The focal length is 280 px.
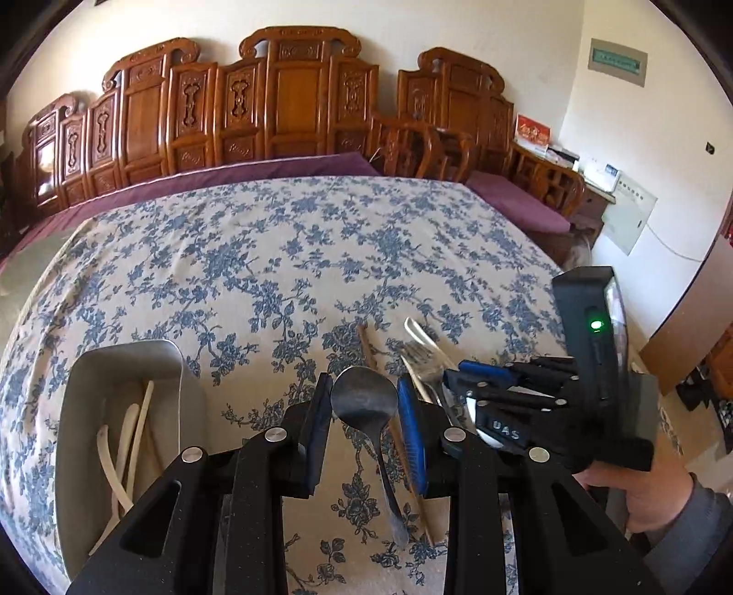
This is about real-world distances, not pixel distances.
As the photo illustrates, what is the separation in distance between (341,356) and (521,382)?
158 millimetres

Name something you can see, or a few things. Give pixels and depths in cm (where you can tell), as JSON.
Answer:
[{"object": "floral-clothed bench", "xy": [257, 256], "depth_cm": 34.0}, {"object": "brown chopstick", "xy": [367, 348], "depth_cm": 25.9}, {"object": "grey tray", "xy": [124, 357]}, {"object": "metal spoon", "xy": [371, 421], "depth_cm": 11.4}]

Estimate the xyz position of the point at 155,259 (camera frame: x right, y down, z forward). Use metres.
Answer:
(-0.301, -0.074, 0.315)

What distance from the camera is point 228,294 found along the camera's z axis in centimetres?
28.7

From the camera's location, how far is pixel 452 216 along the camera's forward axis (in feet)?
1.66

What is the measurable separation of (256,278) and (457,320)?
23.0cm

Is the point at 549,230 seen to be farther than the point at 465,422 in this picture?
Yes

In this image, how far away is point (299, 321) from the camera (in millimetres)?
274

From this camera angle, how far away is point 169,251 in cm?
33.2

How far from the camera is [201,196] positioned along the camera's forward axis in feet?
1.53

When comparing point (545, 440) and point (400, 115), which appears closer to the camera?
point (545, 440)

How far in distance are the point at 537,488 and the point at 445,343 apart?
0.23 meters

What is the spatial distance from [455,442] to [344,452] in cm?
13.8

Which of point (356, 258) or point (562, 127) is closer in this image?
point (356, 258)

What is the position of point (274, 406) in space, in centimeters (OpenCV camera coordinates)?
(-7.3, 7.6, 20.8)

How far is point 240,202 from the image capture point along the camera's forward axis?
1.487 ft

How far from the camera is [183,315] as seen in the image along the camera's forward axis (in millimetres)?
257

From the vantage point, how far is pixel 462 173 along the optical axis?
737 mm
